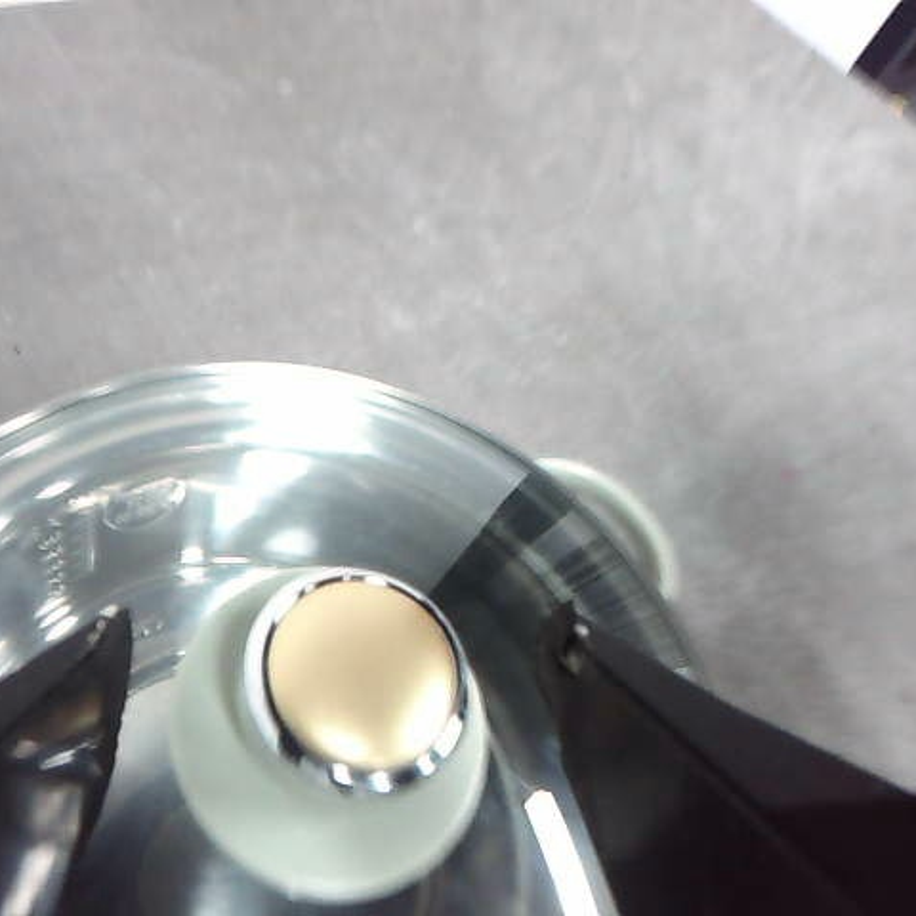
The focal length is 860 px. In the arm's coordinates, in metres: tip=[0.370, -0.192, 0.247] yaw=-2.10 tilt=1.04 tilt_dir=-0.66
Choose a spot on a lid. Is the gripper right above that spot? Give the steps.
Lid: pixel (371, 666)
Where the gripper would land: (296, 724)
Gap right in the picture ≈ 0.014 m
Gap up in the picture ≈ 0.013 m
Picture right, in the arm's axes = (cos(yaw), sin(yaw)) = (cos(-2.10), sin(-2.10)) = (-0.505, -0.863)
Picture up, in the arm's axes = (-sin(yaw), cos(yaw)) = (0.863, -0.505)
Move = gap right × picture right + gap up × picture up = 0.014 × (-0.505, -0.863) + 0.013 × (0.863, -0.505) = (0.004, -0.019) m
Goal = tip + move = (0.370, -0.192) + (0.004, -0.019) = (0.374, -0.211) m
Distance to move = √(0.004² + (-0.019)²) = 0.019 m
Lined up (within 0.02 m)? 0.019 < 0.02, so yes
